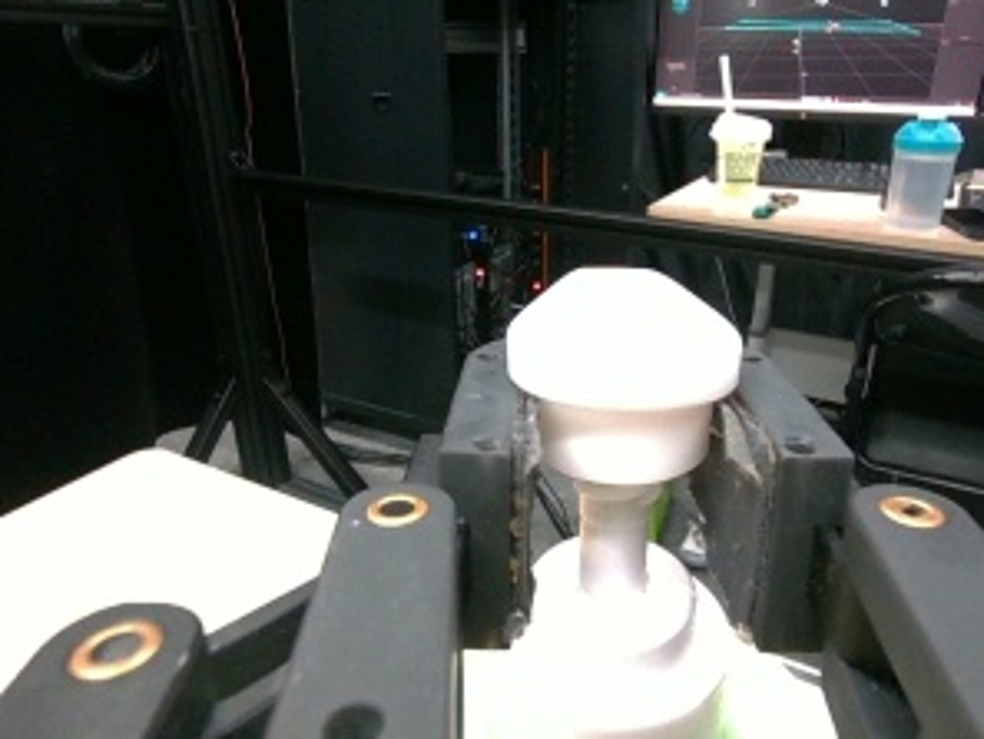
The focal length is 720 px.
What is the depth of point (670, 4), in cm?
140.2
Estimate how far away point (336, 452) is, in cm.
162.6
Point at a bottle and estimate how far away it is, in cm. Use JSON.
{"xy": [926, 137], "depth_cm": 99.1}
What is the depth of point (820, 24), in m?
1.314
